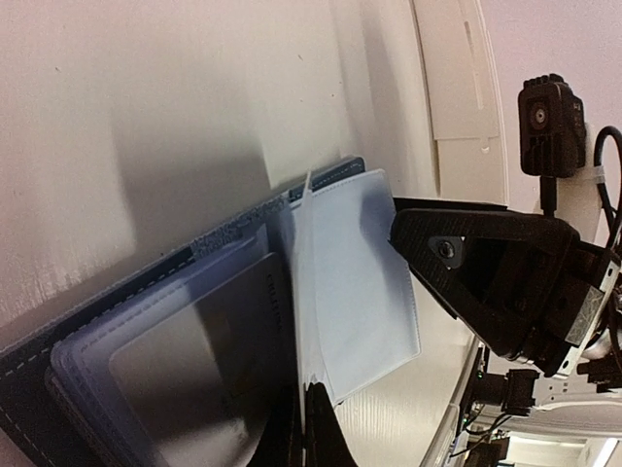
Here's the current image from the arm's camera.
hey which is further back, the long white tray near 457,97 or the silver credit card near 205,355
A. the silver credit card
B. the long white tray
B
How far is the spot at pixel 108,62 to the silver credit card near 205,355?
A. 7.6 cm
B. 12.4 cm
A
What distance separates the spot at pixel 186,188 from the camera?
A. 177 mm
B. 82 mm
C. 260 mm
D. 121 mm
B
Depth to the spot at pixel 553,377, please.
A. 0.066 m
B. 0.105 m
B
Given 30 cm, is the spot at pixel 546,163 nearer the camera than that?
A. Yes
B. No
A
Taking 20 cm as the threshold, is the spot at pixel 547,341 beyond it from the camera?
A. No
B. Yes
A
